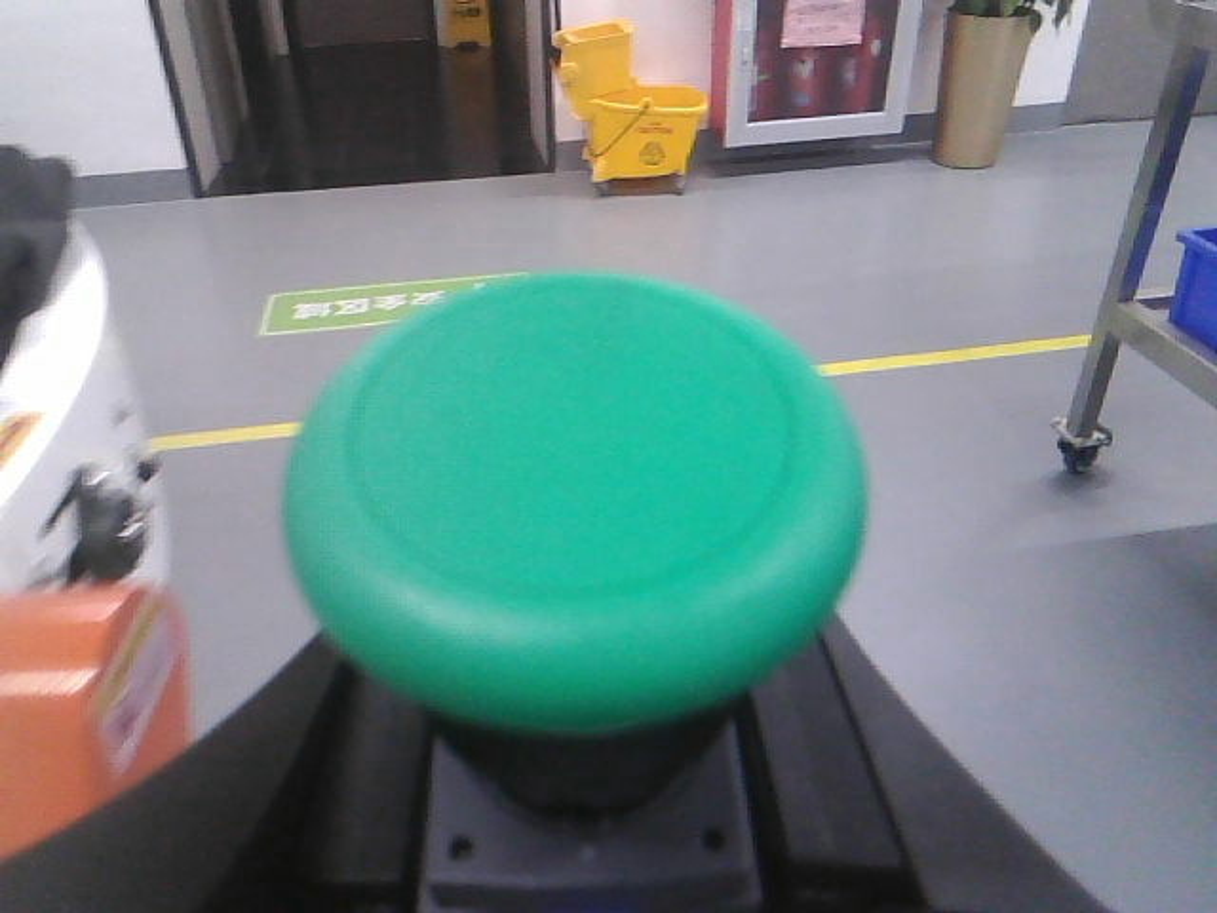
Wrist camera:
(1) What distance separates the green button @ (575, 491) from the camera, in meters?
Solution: Somewhere near 0.073 m.
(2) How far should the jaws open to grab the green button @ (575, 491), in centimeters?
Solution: Around 4.5 cm across.
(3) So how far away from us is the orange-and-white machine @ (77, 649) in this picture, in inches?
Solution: Looks like 19.3 in.
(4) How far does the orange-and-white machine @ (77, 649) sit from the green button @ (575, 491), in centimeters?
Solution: Roughly 50.6 cm.
